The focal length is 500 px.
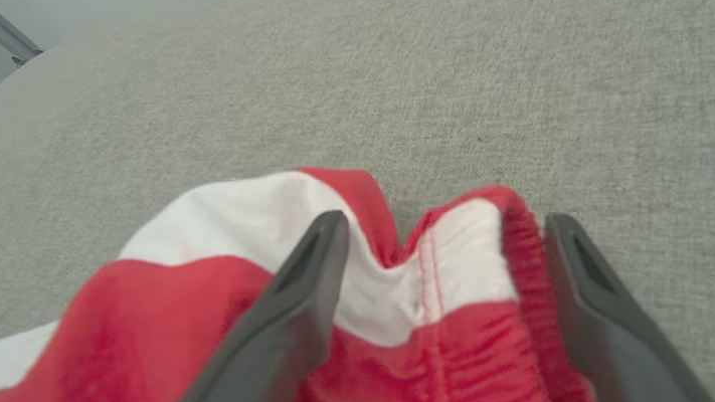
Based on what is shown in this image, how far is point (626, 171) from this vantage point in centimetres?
12.1

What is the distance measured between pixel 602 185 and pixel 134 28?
0.381 metres

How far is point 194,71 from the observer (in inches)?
11.05

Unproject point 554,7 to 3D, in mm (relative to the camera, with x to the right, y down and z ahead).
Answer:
(73, -72, 174)

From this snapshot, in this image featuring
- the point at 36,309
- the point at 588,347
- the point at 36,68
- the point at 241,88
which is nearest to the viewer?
the point at 588,347

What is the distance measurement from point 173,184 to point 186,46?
13.1cm

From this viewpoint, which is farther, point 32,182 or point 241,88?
point 32,182

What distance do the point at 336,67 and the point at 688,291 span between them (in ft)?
0.528

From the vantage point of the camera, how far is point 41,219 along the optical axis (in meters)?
0.258

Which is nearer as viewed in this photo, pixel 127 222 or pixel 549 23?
pixel 549 23

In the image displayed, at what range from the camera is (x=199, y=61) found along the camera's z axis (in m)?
0.288

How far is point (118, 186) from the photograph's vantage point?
0.791ft

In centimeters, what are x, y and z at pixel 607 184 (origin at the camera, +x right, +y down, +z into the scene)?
(6.5, -0.4, 12.1)

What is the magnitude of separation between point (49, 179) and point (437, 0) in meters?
0.220

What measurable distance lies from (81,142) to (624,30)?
27.6cm

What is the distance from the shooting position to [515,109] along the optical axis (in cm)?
15.2

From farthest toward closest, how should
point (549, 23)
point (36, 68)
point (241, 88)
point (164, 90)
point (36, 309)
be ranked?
point (36, 68) > point (164, 90) > point (241, 88) > point (36, 309) > point (549, 23)

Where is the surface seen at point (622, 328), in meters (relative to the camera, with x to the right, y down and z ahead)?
(0.040, 0.019, 0.071)

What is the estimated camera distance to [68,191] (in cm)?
26.3

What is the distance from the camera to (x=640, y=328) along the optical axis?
70mm

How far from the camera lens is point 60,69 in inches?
16.39

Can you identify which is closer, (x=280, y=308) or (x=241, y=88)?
(x=280, y=308)

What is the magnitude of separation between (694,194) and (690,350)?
3.8cm
